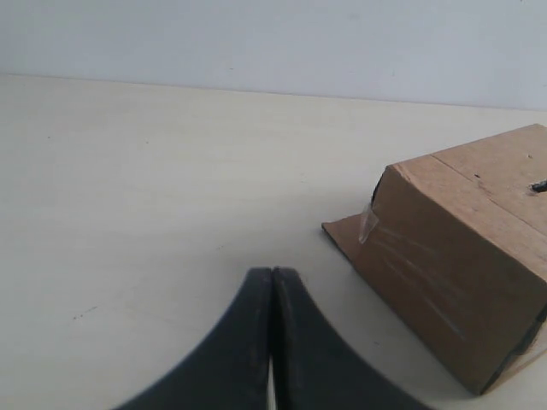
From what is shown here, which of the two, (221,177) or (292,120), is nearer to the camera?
(221,177)

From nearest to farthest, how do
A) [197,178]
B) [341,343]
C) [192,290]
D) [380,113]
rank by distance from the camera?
1. [341,343]
2. [192,290]
3. [197,178]
4. [380,113]

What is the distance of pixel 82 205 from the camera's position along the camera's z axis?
408 millimetres

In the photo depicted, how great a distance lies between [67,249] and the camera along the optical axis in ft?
1.178

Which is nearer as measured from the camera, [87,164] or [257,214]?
[257,214]

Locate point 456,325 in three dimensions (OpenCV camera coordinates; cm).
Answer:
(12.3, 9.3, 28.2)

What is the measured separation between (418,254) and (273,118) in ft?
1.148

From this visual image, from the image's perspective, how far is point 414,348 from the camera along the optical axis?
1.014 ft

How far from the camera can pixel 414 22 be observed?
0.614 meters

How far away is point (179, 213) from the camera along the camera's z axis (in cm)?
41.0

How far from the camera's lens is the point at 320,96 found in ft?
2.213

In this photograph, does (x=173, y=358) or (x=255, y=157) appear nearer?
(x=173, y=358)

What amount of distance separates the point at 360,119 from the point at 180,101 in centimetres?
26.5

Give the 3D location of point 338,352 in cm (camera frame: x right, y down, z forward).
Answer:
(1.2, 3.0, 7.6)

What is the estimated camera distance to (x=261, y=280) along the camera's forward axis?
0.106 meters

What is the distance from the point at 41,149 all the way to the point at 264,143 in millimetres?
259

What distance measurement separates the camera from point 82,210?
40.2cm

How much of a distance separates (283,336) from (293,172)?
40.7 centimetres

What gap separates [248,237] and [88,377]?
17.0 cm

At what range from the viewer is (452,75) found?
2.191 feet

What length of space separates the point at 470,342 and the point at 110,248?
0.286 meters

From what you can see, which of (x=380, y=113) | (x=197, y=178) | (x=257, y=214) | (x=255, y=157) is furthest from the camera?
(x=380, y=113)

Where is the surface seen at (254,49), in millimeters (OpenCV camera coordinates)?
(-26, -204, 632)
